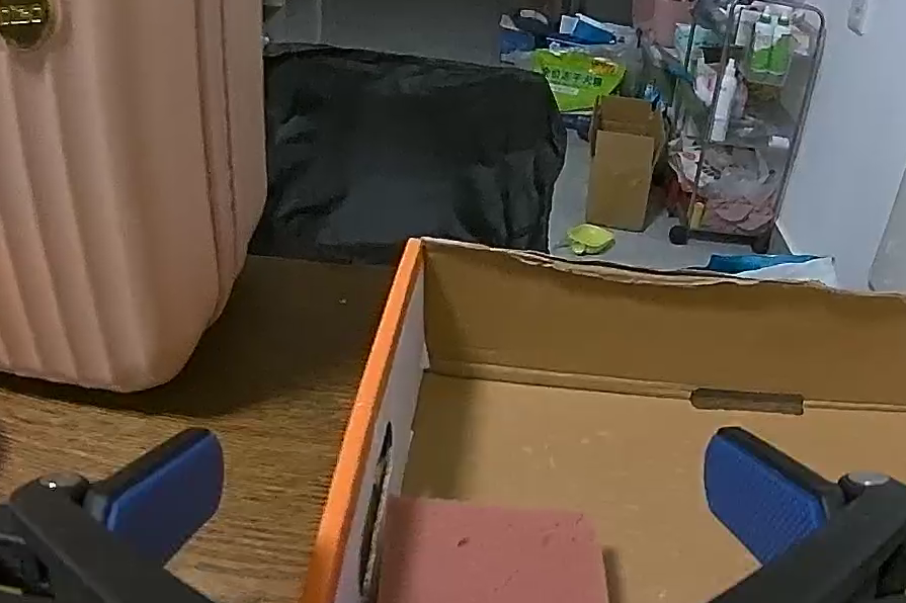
The width of the box @ (x=624, y=146) is 17.2 centimeters.
Measured from the camera, the pink ribbed case is 24.6 centimeters away.
The straight-line distance between the box @ (x=624, y=146) and the pink ribbed case @ (x=51, y=209) is 179.6 centimeters.
